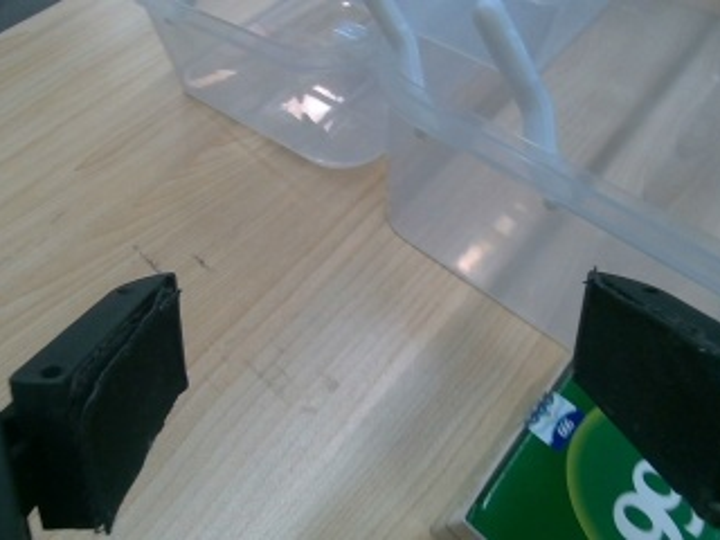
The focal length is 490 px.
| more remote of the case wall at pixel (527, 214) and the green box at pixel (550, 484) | The case wall. |
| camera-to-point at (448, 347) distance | 24.6 centimeters. |
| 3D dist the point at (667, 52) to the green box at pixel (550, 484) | 35.4 centimeters. |
